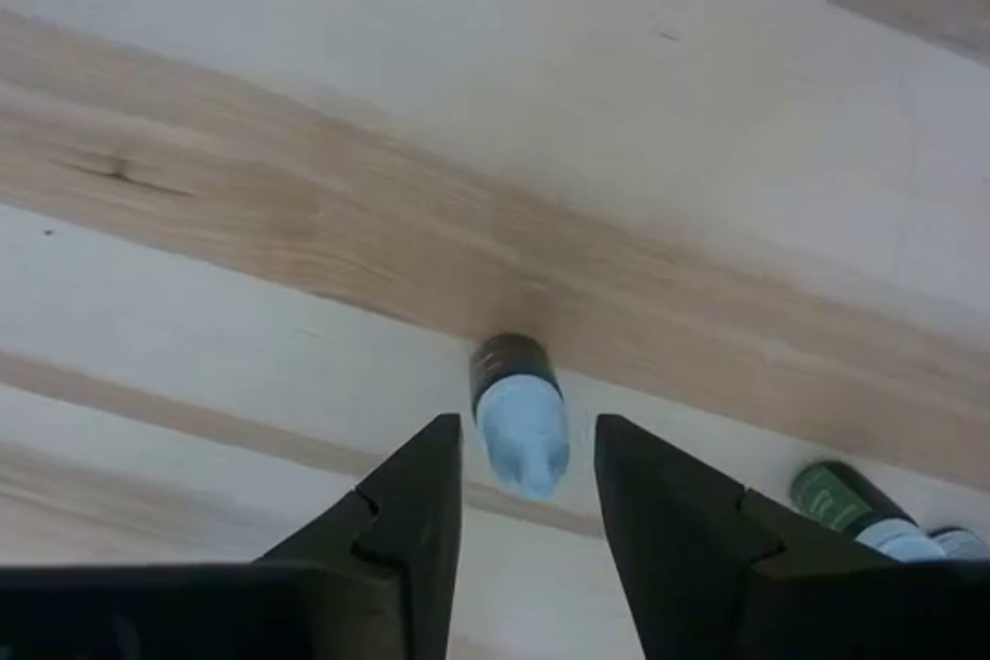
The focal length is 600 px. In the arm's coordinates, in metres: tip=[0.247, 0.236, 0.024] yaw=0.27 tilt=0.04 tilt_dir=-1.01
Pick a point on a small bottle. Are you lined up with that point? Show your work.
Small bottle: pixel (519, 411)
Spot straight below the gripper: (524, 409)
Error right in the picture: about 0.000 m
Error up in the picture: about -0.001 m
Picture right, in the arm's axes = (cos(yaw), sin(yaw)) = (cos(0.27), sin(0.27)) = (0.964, 0.267)
Picture up, in the arm's axes = (-sin(yaw), cos(yaw)) = (-0.267, 0.964)
Move = error right * picture right + error up * picture up = 0.000 * (0.964, 0.267) + (-0.001) * (-0.267, 0.964) = (0.000, -0.001) m
New position = tip + move = (0.247, 0.236) + (0.000, -0.001) = (0.247, 0.235) m
Distance to move = sqrt(0.000^2 + (-0.001)^2) = 0.001 m
Lined up (within 0.02 m)? 0.001 < 0.02, so yes
